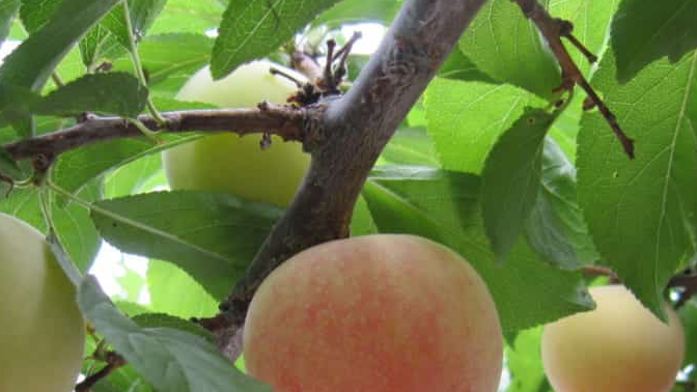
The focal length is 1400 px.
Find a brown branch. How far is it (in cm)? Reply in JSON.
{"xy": [174, 126], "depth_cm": 29.9}
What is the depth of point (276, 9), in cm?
28.3
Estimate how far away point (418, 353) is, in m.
0.29
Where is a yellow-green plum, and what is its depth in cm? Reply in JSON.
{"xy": [375, 358], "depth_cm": 28.6}
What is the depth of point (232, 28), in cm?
28.6
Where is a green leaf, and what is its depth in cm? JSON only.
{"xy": [657, 180], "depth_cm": 31.9}
